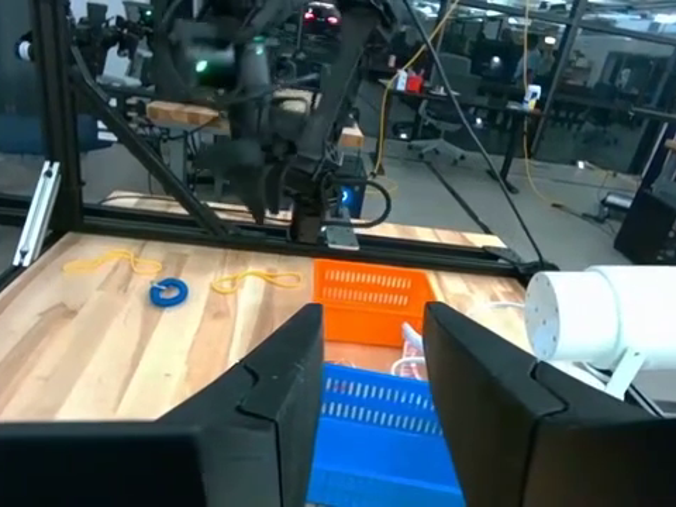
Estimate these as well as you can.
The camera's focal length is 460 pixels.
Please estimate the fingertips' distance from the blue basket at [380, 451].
34.2 cm
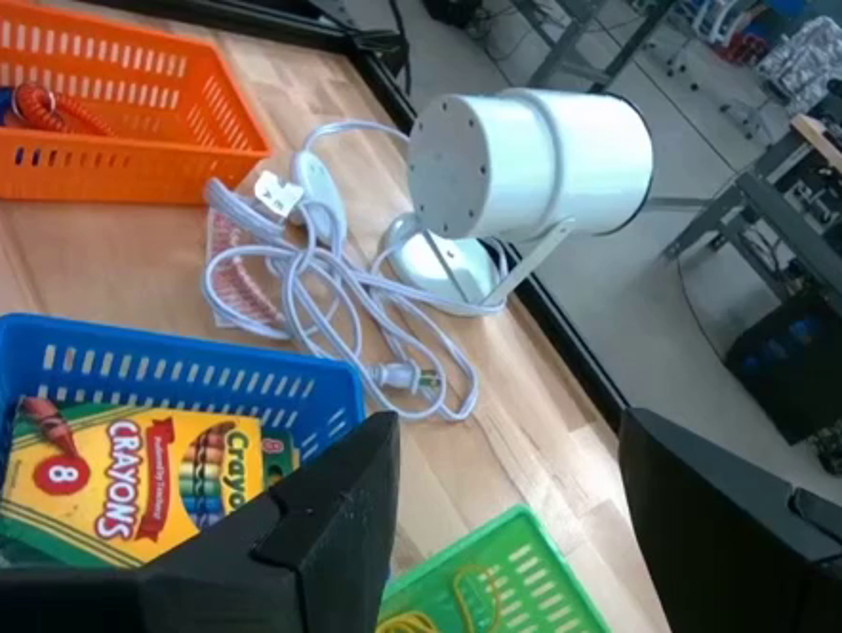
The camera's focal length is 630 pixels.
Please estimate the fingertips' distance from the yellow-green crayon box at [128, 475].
20.4 cm
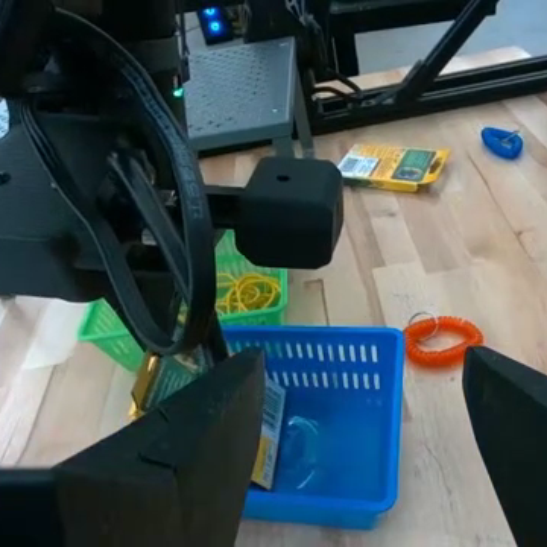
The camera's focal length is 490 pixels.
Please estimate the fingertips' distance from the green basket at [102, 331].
31.1 cm
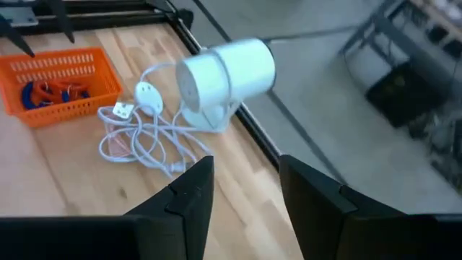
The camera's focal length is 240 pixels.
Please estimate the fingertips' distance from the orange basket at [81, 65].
44.4 cm
